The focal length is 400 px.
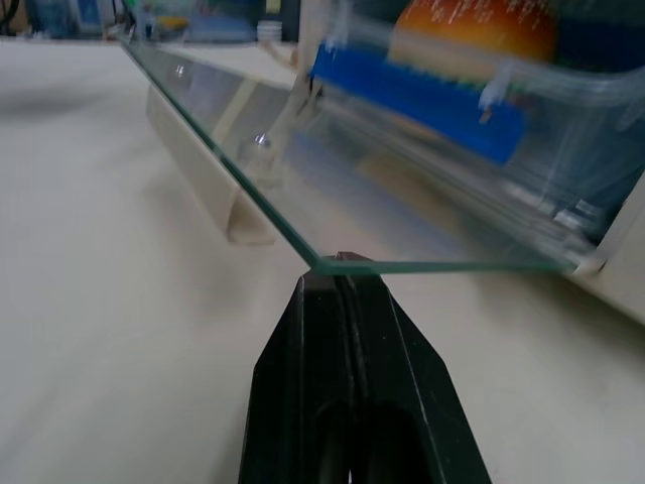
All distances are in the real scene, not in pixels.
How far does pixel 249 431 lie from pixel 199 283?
5.04 inches

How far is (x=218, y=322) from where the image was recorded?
0.524ft

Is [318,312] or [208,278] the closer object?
[318,312]

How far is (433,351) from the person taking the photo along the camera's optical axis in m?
0.07

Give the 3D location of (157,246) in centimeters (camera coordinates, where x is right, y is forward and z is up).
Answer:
(-7.9, 19.8, -0.3)

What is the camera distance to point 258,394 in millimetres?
60

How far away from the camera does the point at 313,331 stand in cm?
6.6

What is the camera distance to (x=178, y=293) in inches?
6.76

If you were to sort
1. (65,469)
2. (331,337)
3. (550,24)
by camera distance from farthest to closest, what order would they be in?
(550,24)
(65,469)
(331,337)

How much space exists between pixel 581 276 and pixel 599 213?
2.7cm

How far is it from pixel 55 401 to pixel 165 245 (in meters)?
0.09

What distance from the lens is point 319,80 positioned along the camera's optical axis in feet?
0.83

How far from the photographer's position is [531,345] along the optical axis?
0.534ft

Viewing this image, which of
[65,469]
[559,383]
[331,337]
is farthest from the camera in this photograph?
[559,383]

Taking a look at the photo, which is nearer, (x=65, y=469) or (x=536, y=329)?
(x=65, y=469)

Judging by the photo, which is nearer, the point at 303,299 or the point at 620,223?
the point at 303,299

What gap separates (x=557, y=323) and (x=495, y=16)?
16.1cm

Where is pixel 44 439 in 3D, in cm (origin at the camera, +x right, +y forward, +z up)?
(-8.0, 11.6, -5.9)

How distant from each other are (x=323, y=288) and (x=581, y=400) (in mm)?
125

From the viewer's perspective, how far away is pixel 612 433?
0.13m

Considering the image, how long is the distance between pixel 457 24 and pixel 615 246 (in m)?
0.14

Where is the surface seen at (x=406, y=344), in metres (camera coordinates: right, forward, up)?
(0.015, 0.065, -0.017)

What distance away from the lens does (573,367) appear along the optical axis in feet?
0.51
